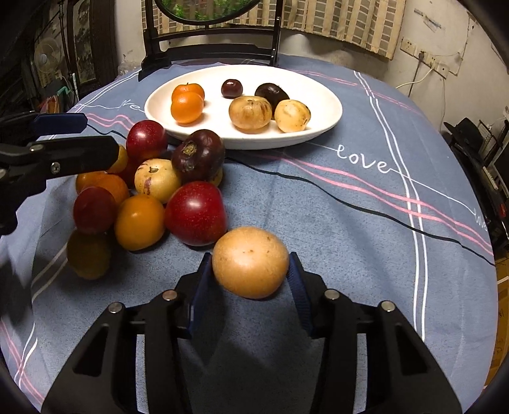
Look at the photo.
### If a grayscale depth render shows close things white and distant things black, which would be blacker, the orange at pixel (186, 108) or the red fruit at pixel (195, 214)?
The orange

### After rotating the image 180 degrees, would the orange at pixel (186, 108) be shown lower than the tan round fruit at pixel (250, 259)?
Yes

